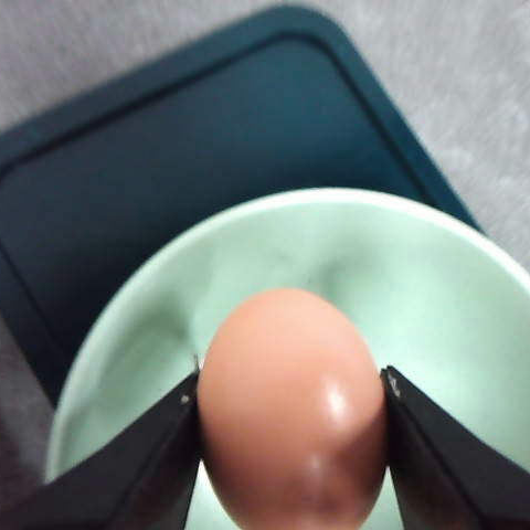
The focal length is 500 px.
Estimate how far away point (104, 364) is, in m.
0.121
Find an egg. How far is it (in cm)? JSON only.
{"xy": [292, 396], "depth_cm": 9.8}
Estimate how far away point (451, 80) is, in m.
0.219
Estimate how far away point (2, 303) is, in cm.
16.9
